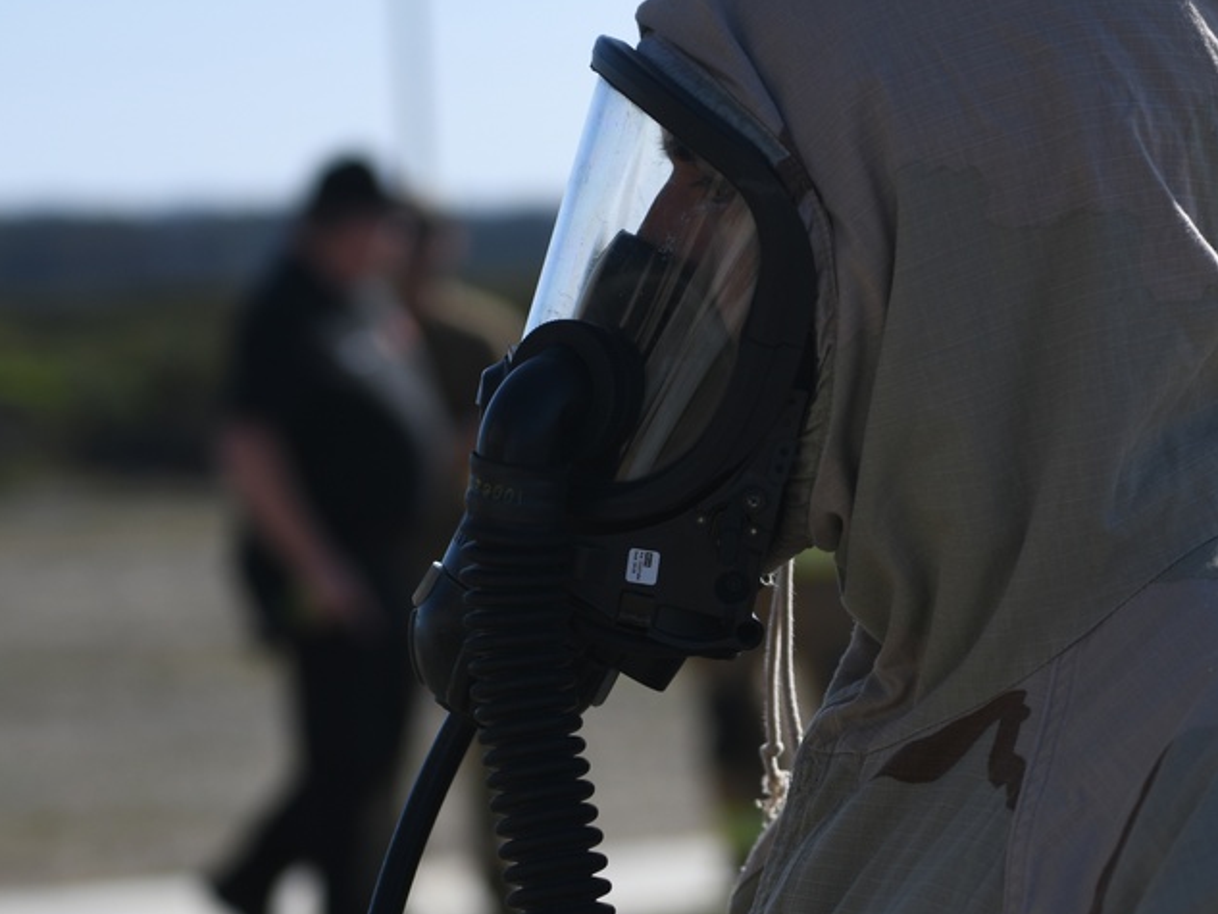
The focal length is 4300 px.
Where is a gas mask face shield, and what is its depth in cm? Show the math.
Location: (651, 387)
Edge pixels: (593, 699), (697, 99)
Size in pixels = sqrt((697 - 593)^2 + (699 - 99)^2) = 609 px
True size ≈ 18.2 cm
Depth = focal length * true size / size in pixels = 4300 * 18.2 / 609 = 128.5 cm
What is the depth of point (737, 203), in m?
1.250
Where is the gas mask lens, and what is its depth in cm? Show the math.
Location: (655, 268)
Edge pixels: (609, 81), (685, 447)
Size in pixels = sqrt((685 - 609)^2 + (447 - 81)^2) = 374 px
True size ≈ 11.2 cm
Depth = focal length * true size / size in pixels = 4300 * 11.2 / 374 = 128.8 cm
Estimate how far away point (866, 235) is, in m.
1.236
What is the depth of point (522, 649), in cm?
129.2
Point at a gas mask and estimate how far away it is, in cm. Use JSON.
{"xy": [512, 676], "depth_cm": 129.1}
